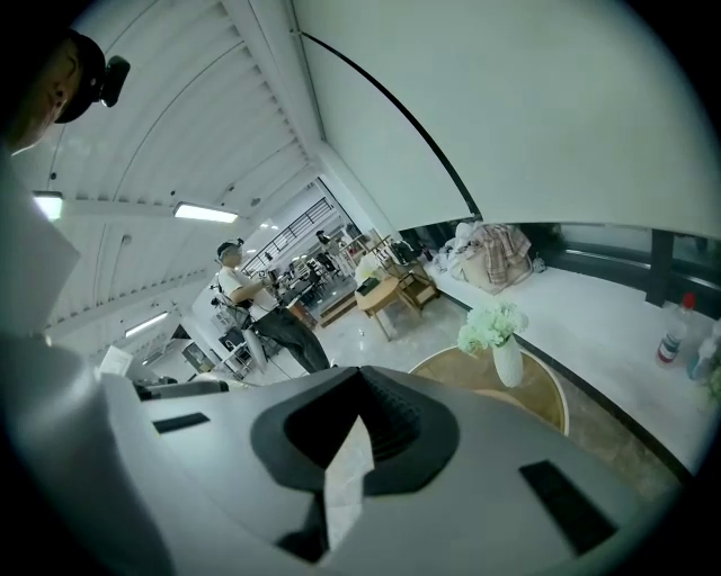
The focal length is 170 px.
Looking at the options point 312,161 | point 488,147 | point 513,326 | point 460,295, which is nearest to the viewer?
point 513,326

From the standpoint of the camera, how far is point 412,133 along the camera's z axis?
75.5 centimetres

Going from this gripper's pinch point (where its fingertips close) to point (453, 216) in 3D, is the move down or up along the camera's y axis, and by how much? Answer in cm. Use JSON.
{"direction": "up", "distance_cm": 51.2}

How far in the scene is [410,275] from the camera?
7.831 ft

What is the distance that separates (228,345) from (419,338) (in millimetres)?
5116

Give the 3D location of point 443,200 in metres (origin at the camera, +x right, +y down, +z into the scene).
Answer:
(0.542, -0.559, 0.993)

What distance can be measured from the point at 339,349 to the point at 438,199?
2093mm

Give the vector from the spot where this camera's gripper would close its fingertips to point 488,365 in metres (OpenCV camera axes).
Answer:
(0.519, 0.269, 0.448)

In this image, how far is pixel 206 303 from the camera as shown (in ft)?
12.448

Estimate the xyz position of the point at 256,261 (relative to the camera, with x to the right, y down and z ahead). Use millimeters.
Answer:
(-2923, -663, 4284)

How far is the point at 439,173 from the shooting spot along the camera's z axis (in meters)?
0.840

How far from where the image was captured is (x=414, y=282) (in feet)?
7.700

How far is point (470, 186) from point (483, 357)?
32.05 inches

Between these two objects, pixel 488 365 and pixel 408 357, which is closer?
pixel 488 365

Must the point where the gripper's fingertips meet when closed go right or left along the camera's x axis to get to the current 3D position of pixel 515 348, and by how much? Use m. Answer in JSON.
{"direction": "right", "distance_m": 0.370}

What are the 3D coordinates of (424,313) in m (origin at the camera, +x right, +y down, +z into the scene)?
(0.667, 0.298, 1.730)

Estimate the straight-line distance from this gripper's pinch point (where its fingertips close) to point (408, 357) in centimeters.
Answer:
143.9

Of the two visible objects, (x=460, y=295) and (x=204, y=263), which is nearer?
(x=460, y=295)

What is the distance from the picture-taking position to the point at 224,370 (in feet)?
12.590

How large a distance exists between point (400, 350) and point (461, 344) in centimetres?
123.4

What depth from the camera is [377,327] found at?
2100mm

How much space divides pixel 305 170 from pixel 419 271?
3087 mm

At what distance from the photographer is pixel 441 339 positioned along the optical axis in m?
1.294

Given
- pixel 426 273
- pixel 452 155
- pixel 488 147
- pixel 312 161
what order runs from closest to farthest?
pixel 488 147
pixel 452 155
pixel 426 273
pixel 312 161

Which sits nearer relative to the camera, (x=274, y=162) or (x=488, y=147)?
(x=488, y=147)

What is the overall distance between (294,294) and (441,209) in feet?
14.254

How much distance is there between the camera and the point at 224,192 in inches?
79.04
